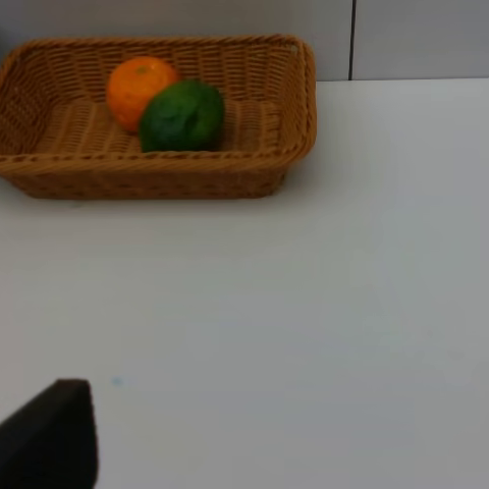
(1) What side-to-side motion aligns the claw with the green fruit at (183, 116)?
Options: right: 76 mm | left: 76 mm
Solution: left: 76 mm
